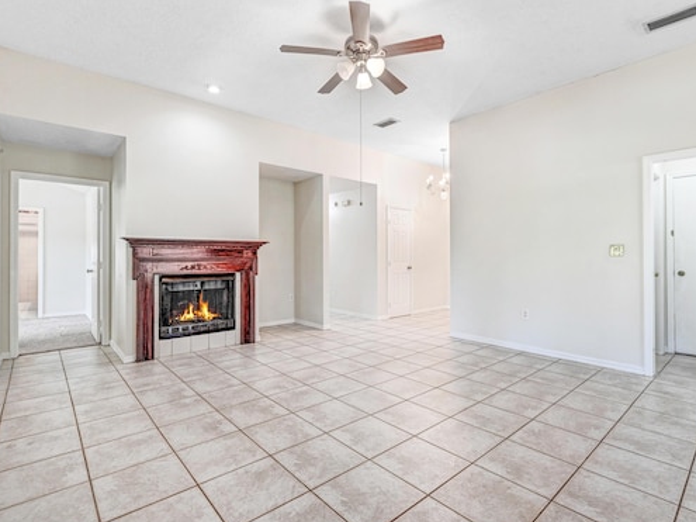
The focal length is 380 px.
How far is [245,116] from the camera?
17.3 ft

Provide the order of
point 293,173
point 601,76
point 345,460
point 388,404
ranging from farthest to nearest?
1. point 293,173
2. point 601,76
3. point 388,404
4. point 345,460

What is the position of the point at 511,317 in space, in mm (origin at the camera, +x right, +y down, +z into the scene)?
(2090, 716, 4940)

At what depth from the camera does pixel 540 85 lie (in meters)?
4.37

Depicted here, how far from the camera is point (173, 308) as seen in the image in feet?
15.6

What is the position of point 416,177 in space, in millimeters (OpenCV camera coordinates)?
(1414, -1708, 7857)

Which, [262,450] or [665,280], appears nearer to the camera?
[262,450]

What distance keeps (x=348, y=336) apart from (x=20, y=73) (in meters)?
4.80

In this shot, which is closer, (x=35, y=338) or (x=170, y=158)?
(x=170, y=158)

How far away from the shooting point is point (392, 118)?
544 centimetres

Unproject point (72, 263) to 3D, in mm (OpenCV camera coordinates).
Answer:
(-5742, 52, 8029)

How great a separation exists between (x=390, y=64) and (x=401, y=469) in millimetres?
3669

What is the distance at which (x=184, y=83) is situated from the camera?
436 centimetres

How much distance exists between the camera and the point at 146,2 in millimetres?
2992

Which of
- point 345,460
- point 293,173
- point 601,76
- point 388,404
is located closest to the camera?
point 345,460

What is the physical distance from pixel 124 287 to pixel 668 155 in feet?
19.4

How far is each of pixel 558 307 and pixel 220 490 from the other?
404cm

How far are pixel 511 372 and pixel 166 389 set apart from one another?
3.35 meters

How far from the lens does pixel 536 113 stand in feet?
15.2

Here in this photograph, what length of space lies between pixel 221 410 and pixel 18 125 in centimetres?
365

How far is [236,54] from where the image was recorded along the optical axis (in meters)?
3.74

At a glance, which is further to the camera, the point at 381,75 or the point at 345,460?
the point at 381,75

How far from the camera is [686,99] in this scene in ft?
11.7
